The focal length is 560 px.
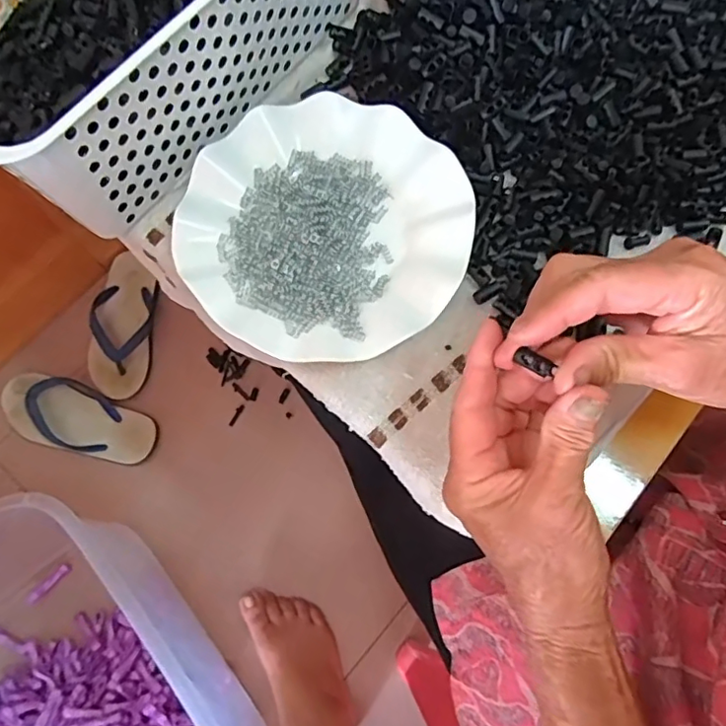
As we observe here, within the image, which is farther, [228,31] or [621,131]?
[621,131]

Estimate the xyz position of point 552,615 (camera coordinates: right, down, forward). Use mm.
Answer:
(89, 118, 260)

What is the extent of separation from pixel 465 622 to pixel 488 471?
18.8cm

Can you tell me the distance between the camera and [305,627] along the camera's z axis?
2.425ft

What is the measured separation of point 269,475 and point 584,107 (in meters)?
0.659

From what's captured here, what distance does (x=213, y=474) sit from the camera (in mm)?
834

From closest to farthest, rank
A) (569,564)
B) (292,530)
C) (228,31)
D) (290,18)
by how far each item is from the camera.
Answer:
(569,564) < (228,31) < (290,18) < (292,530)

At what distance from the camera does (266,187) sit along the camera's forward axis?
1.240 ft

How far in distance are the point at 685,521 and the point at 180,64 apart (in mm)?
390

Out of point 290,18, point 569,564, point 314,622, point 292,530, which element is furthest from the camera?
point 292,530

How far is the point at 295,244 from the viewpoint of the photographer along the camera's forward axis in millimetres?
363

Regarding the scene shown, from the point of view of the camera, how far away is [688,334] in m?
0.253

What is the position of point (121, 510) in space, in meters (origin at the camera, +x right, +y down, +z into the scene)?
(-0.341, 0.208, 0.788)

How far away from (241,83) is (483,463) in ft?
0.949

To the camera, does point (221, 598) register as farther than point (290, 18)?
Yes

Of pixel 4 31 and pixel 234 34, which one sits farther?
pixel 4 31

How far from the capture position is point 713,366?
9.82 inches

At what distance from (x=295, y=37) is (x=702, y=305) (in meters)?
0.314

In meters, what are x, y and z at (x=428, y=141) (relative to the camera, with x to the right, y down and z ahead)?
(0.044, -0.149, 0.377)

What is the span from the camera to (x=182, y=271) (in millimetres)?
346

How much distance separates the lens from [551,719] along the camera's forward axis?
263mm

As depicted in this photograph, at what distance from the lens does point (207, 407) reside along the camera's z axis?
2.794 feet

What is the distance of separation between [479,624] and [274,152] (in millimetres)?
360
